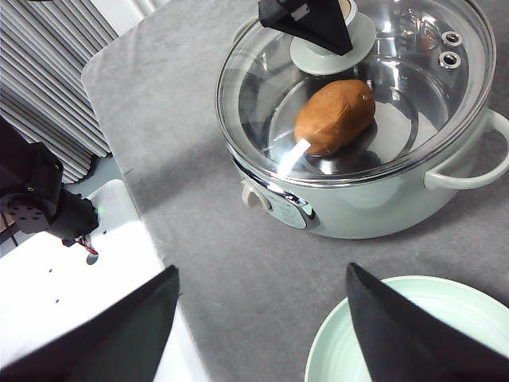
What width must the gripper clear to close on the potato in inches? 3.2
